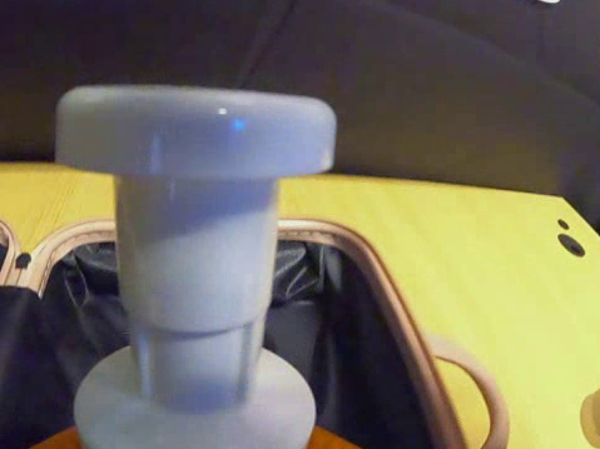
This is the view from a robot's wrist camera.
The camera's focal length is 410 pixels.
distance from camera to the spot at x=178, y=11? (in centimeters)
25.7cm
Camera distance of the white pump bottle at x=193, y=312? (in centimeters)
6.1cm
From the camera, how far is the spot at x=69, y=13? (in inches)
8.9in
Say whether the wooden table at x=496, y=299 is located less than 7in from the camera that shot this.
no
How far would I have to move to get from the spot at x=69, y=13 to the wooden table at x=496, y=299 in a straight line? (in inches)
19.2in
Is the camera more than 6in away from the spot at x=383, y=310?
yes
